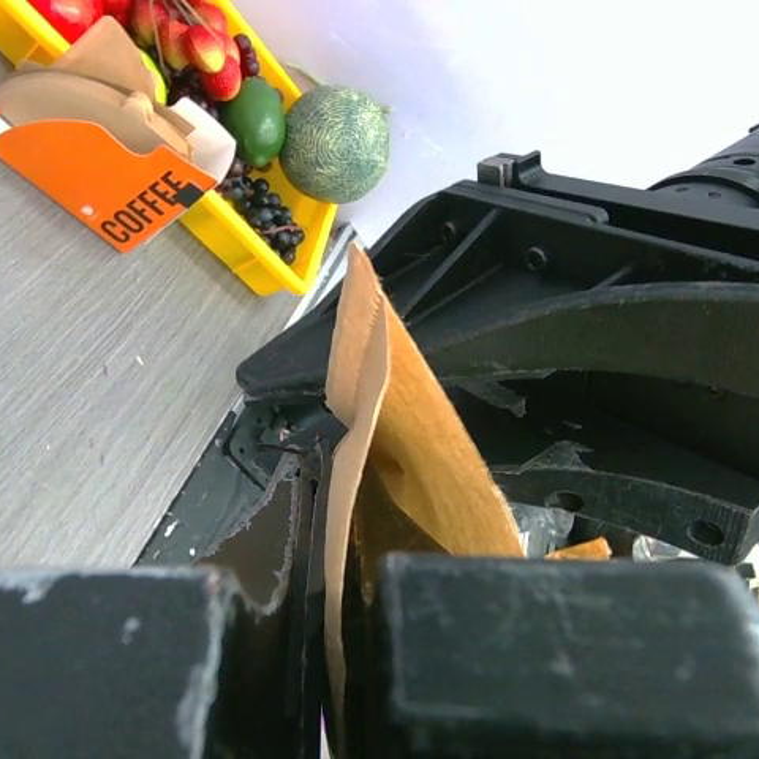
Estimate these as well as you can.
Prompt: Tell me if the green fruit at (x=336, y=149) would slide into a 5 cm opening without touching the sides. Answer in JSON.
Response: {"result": false}

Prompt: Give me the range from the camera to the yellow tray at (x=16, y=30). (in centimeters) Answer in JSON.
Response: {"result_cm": 46.6}

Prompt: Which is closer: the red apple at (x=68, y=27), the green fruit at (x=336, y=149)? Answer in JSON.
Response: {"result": "red apple"}

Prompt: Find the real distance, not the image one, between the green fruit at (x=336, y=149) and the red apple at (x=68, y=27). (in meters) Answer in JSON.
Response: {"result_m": 0.253}

